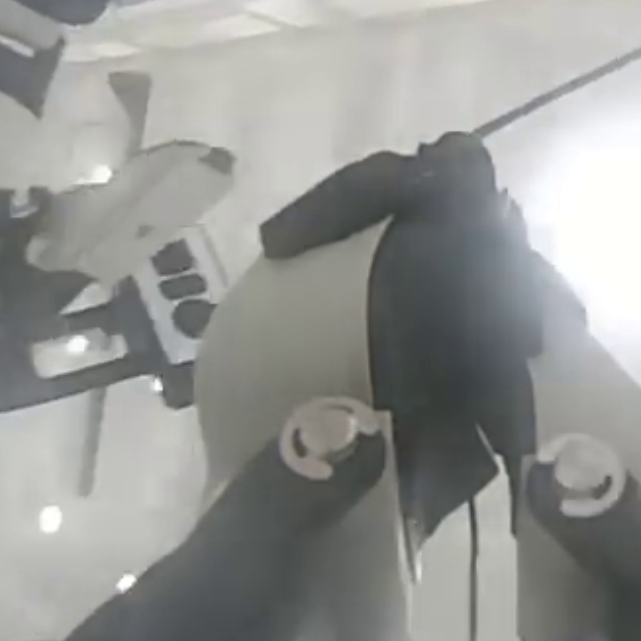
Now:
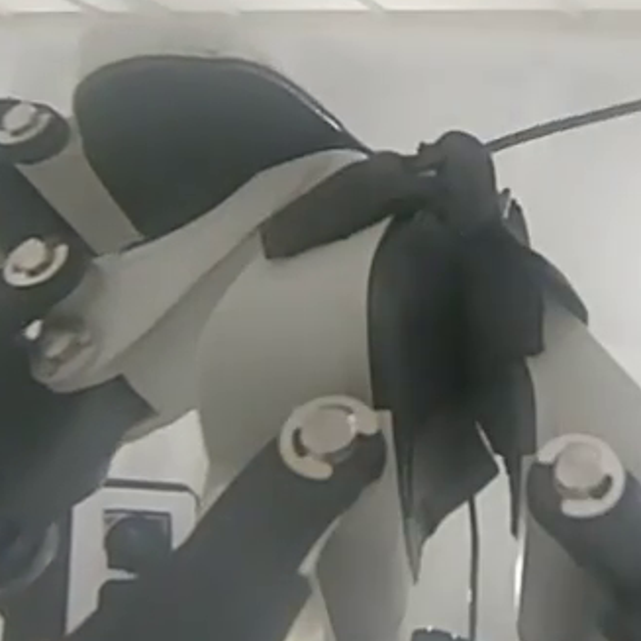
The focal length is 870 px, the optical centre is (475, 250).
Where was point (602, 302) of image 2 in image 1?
out of view
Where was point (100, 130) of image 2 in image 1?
moved
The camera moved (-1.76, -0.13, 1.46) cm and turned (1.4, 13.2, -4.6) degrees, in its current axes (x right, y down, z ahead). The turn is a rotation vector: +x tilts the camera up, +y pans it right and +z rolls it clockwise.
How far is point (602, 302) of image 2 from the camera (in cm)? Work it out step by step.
Match in image 1: out of view, so can't triangulate
Estimated depth ≈ 269.3 cm
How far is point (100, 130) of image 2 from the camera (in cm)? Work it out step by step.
Match in image 1: it moved, so can't triangulate
Estimated depth ≈ 16.5 cm
